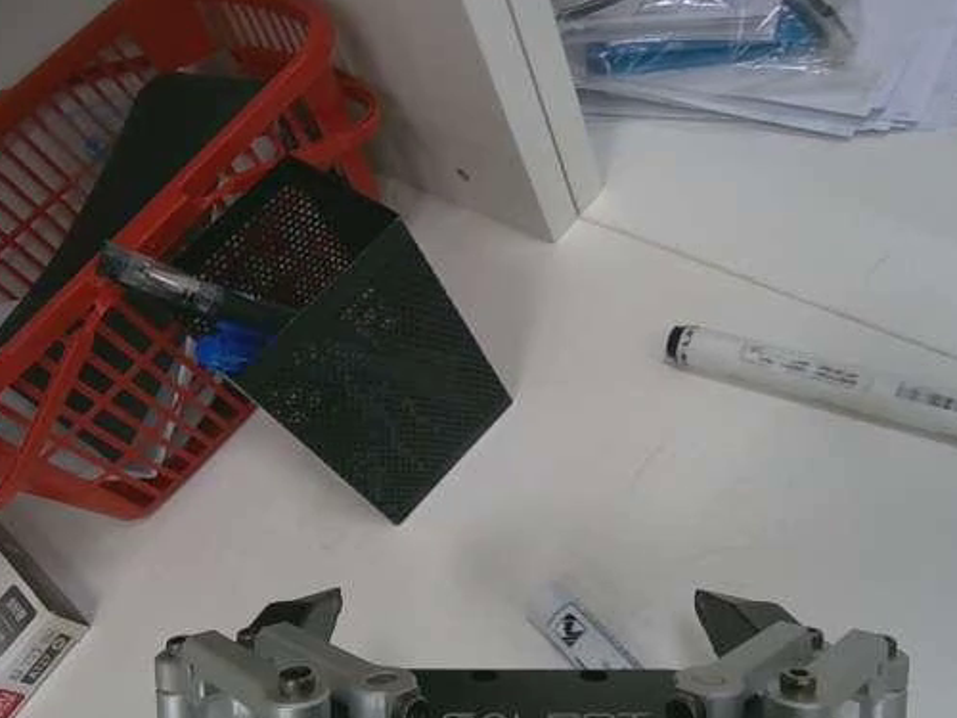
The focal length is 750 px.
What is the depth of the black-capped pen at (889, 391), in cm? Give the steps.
Physical size ≈ 1.6 cm
Endpoints: (882, 422), (893, 374)
Apparent size = √((893 − 882)² + (422 − 374)²) = 49 px
Depth = focal length × physical size / apparent size = 750 × 1.6 / 49 = 24.5 cm
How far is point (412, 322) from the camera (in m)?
0.233
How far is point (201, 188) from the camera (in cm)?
25.3
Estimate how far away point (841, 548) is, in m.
0.228
